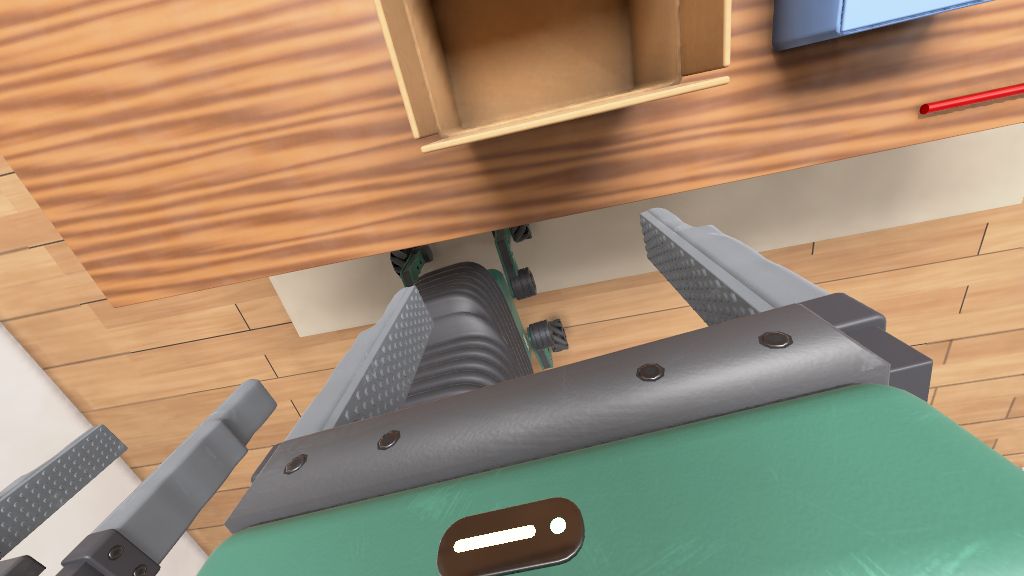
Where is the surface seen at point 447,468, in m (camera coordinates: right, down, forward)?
(-0.011, 0.029, 0.062)

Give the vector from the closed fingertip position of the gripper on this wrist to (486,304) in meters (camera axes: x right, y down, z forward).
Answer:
(-0.067, 0.045, 0.683)

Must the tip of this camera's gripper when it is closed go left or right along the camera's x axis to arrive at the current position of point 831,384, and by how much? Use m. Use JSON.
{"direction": "right", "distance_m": 0.036}

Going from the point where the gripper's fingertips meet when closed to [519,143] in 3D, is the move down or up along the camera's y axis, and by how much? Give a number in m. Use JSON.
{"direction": "up", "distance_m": 0.175}

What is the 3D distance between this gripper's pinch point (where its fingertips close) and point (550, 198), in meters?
0.345

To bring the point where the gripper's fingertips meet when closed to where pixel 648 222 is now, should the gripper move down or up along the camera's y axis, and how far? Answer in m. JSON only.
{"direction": "up", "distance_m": 0.020}

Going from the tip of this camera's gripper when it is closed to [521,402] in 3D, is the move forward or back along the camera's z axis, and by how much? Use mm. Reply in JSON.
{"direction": "back", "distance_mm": 115}

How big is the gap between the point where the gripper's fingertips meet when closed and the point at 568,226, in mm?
1165

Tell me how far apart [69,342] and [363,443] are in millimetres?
2316

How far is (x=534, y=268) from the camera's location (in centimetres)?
138.4

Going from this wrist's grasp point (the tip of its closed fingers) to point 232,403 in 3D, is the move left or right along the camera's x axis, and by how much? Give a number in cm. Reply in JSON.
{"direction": "left", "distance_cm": 16.8}

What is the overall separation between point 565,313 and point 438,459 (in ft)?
4.661

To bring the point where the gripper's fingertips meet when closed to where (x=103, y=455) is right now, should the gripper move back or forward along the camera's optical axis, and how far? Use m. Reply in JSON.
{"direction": "forward", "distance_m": 0.064}

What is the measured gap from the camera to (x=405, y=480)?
63 mm

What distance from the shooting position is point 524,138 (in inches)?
18.80

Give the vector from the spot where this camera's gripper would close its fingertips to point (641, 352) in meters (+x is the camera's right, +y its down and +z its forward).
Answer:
(0.016, 0.020, -0.114)

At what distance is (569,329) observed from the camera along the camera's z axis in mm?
1496

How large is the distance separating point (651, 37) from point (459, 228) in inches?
12.07

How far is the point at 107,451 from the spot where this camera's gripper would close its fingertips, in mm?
308

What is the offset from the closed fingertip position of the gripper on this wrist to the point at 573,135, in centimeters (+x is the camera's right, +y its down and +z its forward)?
(6.8, -18.3, 29.0)
